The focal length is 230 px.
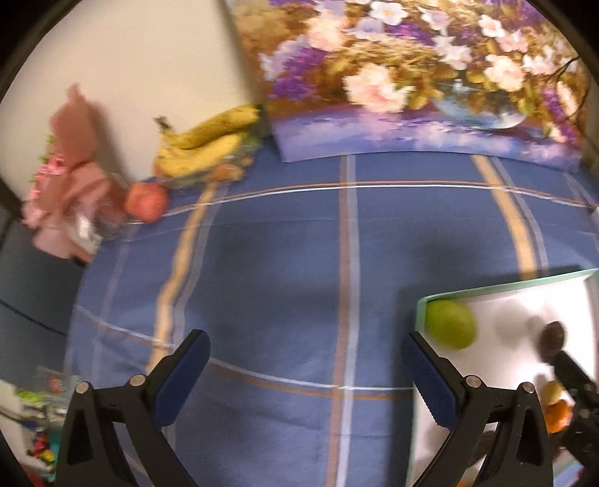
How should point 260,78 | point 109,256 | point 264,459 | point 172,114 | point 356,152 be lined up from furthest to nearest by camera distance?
point 109,256 → point 172,114 → point 356,152 → point 260,78 → point 264,459

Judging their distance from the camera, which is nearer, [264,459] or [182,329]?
[264,459]

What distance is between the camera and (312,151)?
304mm

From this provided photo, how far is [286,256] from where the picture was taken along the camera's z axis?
0.810ft

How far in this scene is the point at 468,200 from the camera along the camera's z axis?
21.3cm

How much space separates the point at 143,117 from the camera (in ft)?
1.03

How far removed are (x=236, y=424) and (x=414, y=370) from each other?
183mm

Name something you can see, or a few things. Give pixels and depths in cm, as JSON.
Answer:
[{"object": "tray", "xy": [421, 311], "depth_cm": 16.2}, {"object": "red fruit", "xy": [146, 201], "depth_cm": 32.7}]

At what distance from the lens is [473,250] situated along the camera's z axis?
188 millimetres

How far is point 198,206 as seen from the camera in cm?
34.0

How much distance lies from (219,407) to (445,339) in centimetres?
21.8

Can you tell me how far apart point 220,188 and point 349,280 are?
0.857 ft

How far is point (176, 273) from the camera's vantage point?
284 mm

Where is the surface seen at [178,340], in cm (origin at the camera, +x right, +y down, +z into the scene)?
(-14.9, 9.3, 23.5)

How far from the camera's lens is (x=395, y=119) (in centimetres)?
24.3

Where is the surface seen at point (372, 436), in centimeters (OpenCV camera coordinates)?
(5.9, 14.6, 14.6)

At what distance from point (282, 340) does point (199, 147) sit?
0.33m

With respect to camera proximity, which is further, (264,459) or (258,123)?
(258,123)
